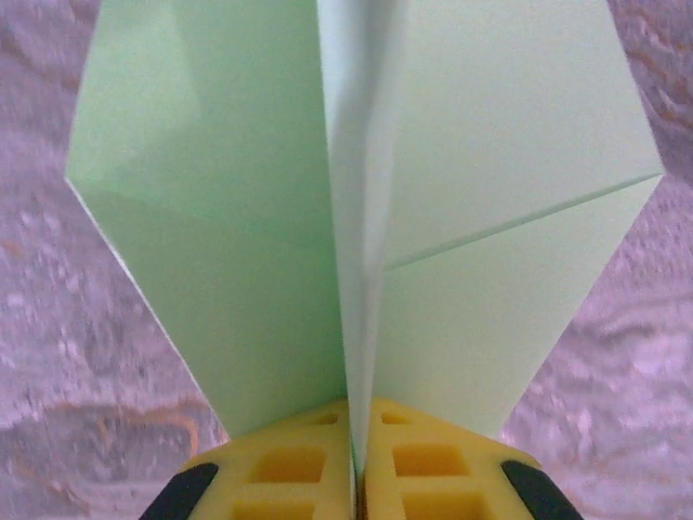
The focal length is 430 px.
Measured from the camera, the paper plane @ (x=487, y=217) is 65 mm away.
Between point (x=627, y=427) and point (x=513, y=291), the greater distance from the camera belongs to point (x=627, y=427).
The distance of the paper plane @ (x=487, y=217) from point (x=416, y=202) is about 12 mm.
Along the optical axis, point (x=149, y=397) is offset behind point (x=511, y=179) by 60 mm.
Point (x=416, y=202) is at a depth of 63 mm.
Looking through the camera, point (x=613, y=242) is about 73 mm away.
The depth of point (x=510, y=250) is 69 mm.
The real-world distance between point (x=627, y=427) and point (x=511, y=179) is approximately 137 mm.
